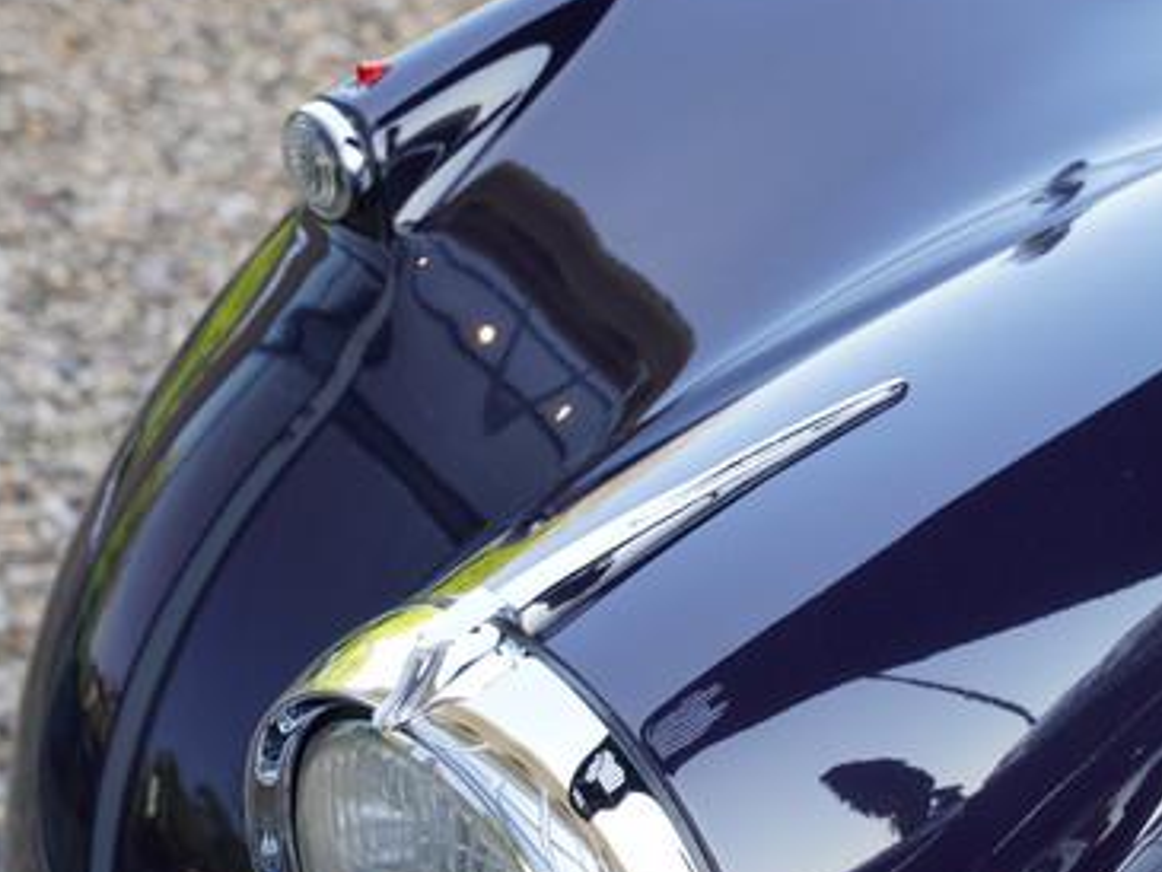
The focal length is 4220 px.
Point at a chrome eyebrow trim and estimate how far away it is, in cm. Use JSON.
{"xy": [603, 545], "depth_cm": 136.1}
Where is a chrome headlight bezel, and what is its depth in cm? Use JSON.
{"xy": [635, 860], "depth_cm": 128.3}
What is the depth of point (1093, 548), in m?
1.407
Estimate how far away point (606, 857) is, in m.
1.282
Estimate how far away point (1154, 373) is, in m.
1.457
